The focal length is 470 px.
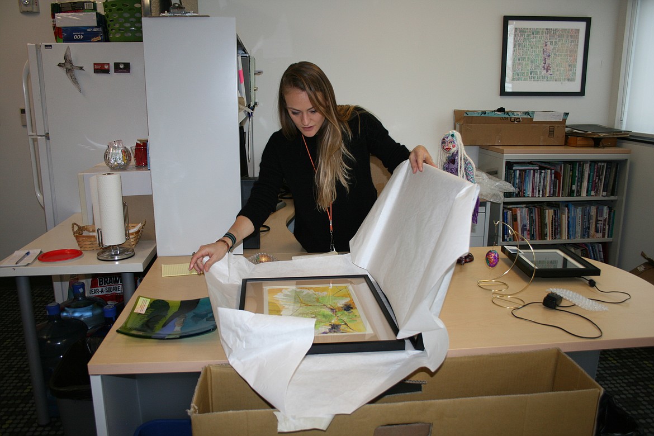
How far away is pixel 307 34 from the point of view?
10.5ft

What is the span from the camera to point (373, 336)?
1.02 metres

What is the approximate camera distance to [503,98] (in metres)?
3.45

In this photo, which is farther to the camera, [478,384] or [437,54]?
[437,54]

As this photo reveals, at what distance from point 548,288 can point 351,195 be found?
774 mm

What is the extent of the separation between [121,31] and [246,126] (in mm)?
923

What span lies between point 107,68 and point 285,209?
131cm

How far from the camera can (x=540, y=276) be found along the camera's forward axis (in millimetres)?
1465

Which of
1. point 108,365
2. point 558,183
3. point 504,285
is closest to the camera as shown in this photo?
point 108,365

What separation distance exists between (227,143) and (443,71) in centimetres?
221

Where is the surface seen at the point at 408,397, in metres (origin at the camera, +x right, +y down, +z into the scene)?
(0.18, 0.41, 1.06)

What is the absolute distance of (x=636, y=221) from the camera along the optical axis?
10.6 feet

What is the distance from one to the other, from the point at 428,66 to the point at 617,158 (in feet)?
4.72

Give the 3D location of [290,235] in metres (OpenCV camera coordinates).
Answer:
(-0.18, 0.08, 2.31)

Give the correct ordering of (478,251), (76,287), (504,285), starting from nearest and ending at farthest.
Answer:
1. (504,285)
2. (478,251)
3. (76,287)

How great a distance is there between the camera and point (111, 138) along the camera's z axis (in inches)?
110

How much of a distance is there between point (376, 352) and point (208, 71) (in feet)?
3.71

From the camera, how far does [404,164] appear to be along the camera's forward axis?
1329mm

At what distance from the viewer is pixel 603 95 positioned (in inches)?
140

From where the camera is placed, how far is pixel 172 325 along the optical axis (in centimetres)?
115

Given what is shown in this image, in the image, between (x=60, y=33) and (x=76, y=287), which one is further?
(x=60, y=33)

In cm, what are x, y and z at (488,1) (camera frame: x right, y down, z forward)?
(113, -152, 329)

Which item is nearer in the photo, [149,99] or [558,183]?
[149,99]
